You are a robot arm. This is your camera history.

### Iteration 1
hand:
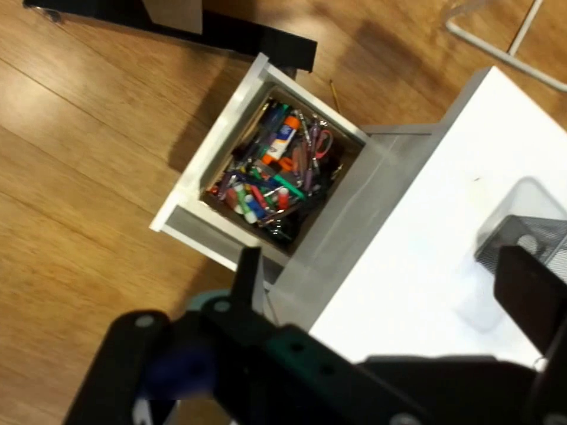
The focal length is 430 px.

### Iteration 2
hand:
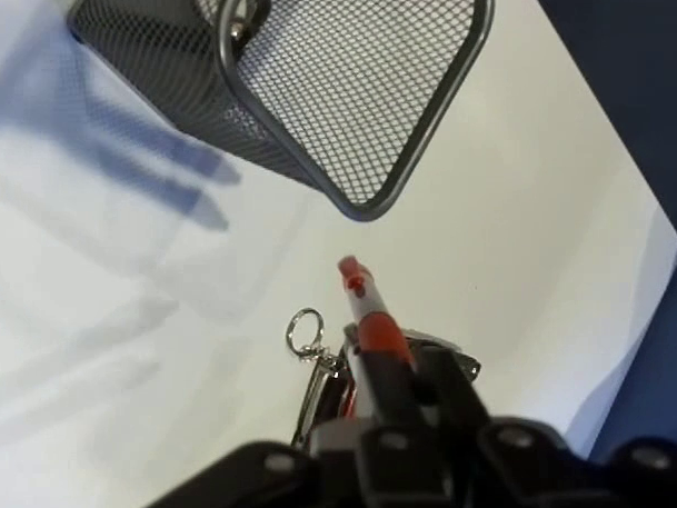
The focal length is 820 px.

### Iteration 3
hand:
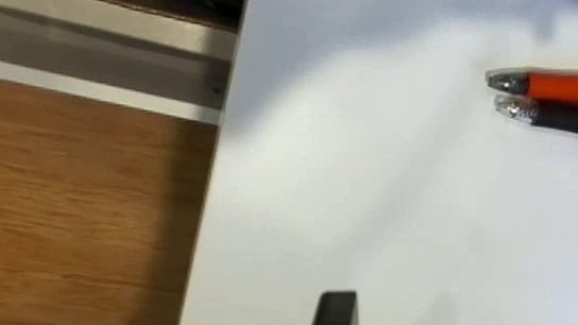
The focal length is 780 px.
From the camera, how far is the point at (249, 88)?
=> 324 millimetres
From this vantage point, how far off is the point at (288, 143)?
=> 332 millimetres
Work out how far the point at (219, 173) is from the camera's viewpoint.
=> 336 millimetres
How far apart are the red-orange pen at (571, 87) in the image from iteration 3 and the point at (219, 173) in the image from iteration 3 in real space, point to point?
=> 151 millimetres
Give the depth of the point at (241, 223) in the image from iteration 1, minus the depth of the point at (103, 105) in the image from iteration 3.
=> -291 millimetres
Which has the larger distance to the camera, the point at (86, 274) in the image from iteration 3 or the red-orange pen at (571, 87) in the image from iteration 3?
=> the point at (86, 274) in the image from iteration 3
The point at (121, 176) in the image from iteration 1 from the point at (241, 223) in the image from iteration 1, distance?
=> 503 millimetres
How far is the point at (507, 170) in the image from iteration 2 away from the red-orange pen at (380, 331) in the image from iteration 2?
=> 376 millimetres
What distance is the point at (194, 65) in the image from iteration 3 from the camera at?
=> 680 millimetres
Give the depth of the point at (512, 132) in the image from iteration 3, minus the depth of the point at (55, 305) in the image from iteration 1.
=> -841 millimetres
